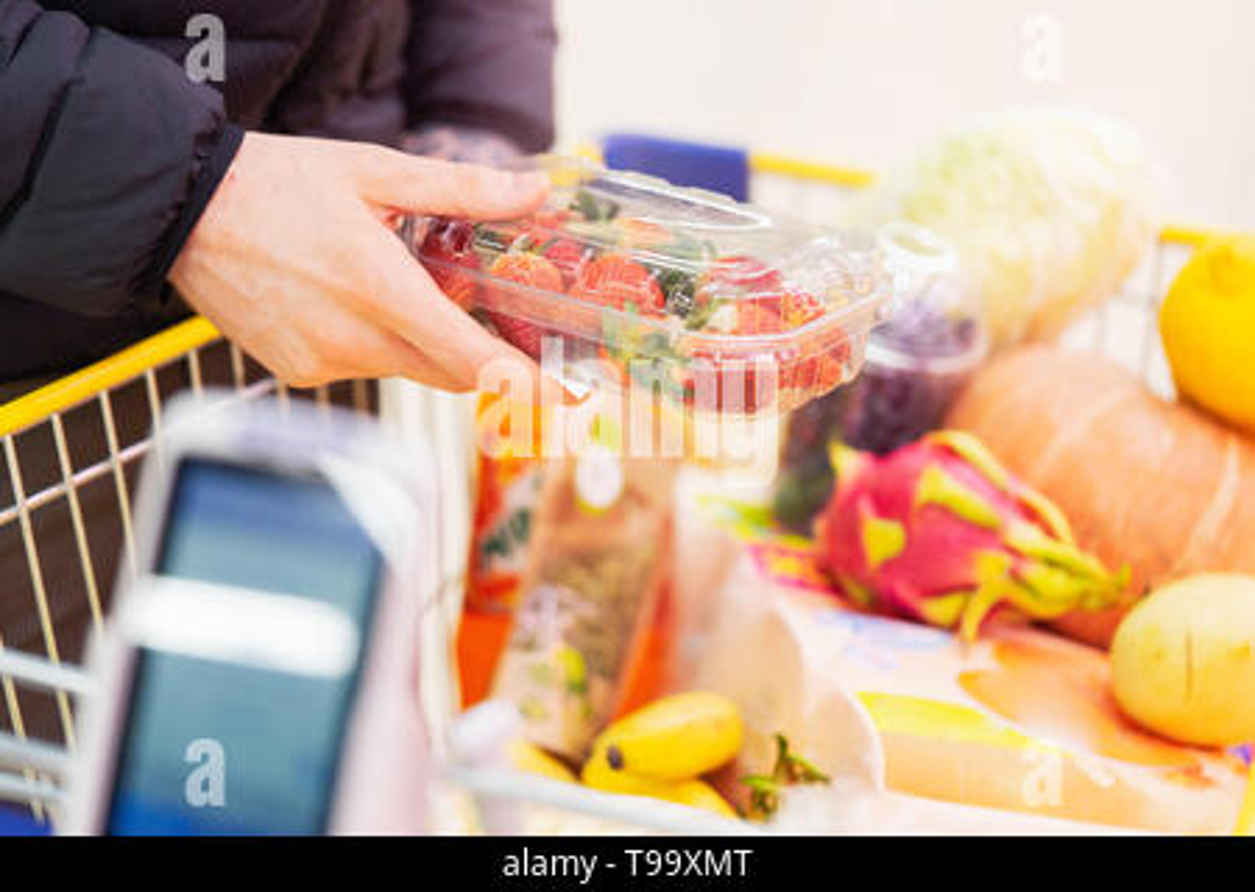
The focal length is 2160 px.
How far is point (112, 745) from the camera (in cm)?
62.1
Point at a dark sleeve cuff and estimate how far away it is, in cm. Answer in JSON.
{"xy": [193, 204], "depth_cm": 85.3}
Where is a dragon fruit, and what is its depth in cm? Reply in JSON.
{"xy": [952, 539], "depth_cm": 103.8}
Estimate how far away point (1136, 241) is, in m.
1.133
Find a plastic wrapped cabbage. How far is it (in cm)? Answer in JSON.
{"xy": [1030, 213], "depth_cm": 112.8}
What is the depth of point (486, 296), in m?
0.890
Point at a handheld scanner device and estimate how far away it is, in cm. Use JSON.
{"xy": [260, 634], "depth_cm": 61.1}
